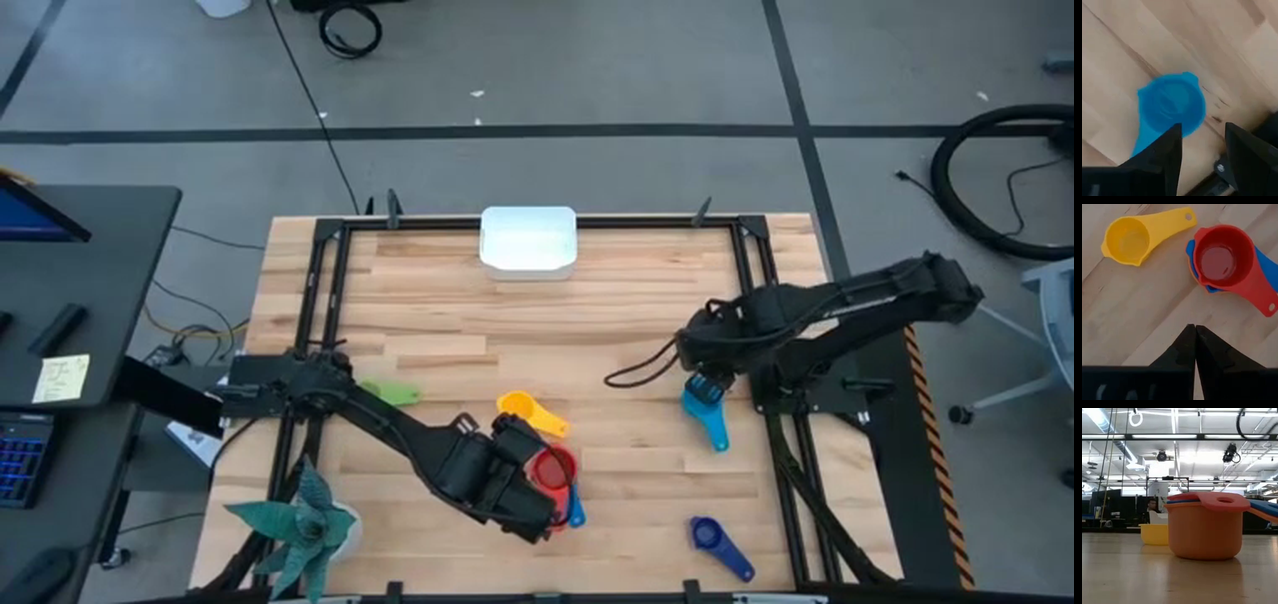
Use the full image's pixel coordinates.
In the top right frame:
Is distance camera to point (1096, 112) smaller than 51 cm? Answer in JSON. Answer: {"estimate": true}
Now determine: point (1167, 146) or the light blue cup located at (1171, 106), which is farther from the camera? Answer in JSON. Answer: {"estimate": "light blue cup located at (1171, 106)"}
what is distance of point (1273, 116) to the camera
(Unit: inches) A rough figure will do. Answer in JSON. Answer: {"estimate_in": 8}
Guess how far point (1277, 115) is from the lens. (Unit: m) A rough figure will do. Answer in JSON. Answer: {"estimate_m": 0.21}
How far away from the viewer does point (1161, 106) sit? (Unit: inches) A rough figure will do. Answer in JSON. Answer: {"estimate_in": 8}
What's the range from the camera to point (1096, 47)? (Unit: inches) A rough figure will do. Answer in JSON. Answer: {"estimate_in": 8}
